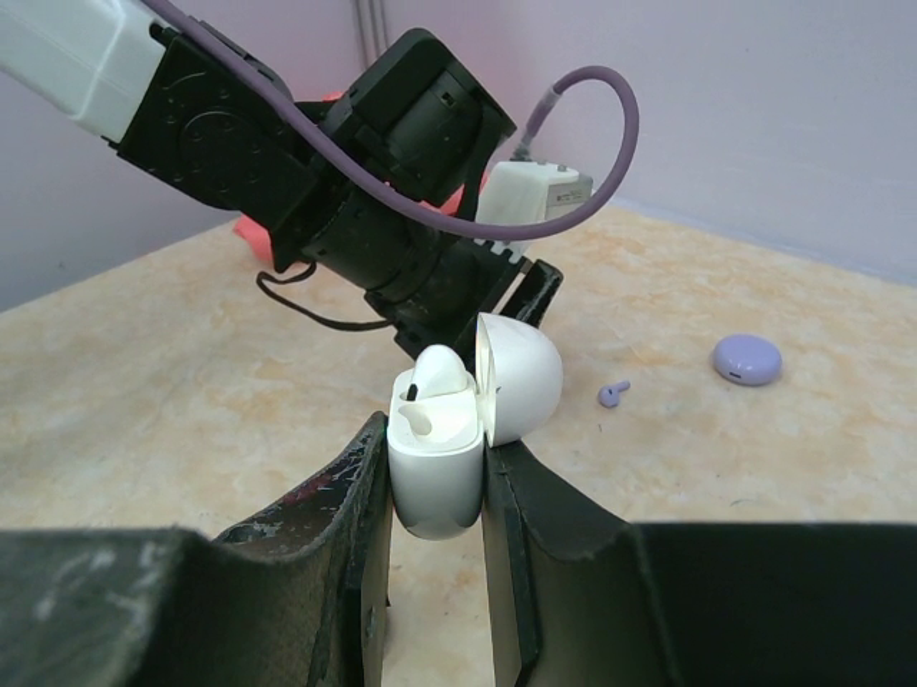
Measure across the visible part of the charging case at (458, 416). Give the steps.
Physical size ~ 4.7 cm
Opposite edges: (395, 505), (525, 325)
Size in the image = sqrt((525 - 395)**2 + (505 - 325)**2) = 222 px
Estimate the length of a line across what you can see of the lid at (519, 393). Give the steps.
Physical size ~ 2.5 cm
Opposite edges: (519, 322), (519, 438)
Size in the image = 438 - 322 = 116 px
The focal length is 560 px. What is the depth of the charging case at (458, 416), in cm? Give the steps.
Depth = focal length * physical size / size in the image = 560 * 4.7 / 222 = 11.9 cm
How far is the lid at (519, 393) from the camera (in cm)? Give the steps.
Depth = focal length * physical size / size in the image = 560 * 2.5 / 116 = 12.1 cm
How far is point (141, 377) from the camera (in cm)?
49.3
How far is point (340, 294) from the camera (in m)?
0.581
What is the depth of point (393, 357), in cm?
49.2
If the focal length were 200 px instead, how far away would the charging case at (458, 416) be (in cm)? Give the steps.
Depth = focal length * physical size / size in the image = 200 * 4.7 / 222 = 4.2 cm
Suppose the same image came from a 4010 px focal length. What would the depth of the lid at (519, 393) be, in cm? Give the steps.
Depth = focal length * physical size / size in the image = 4010 * 2.5 / 116 = 86.4 cm
